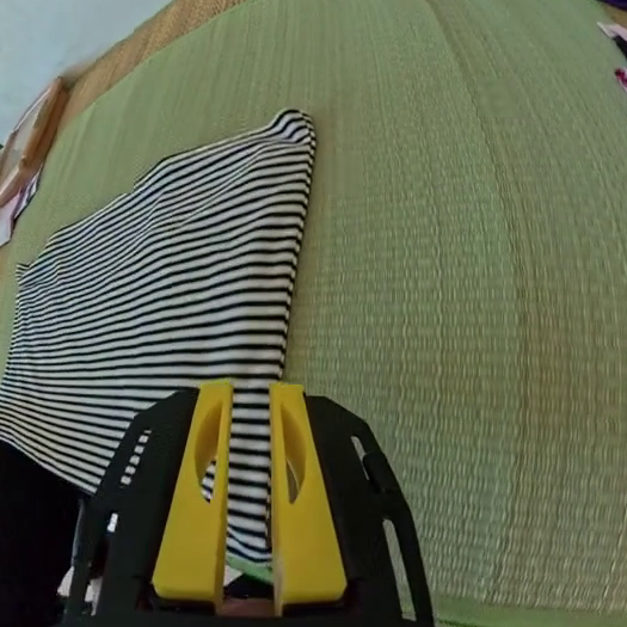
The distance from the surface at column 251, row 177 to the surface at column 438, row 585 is fourteen inches.
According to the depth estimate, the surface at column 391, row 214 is ten inches from the camera.
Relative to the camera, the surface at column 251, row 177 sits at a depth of twelve inches.
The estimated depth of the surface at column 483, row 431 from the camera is seven inches.
